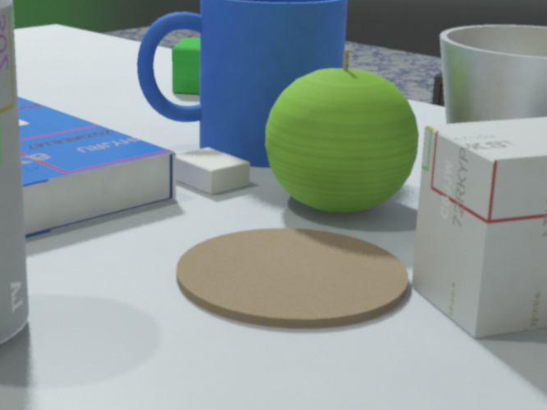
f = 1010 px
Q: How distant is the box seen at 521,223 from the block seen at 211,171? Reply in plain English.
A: Straight line: 19.5 cm.
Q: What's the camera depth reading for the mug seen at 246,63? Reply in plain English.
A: Looks like 55.1 cm.
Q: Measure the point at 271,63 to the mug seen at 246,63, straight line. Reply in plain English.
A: approx 1.4 cm
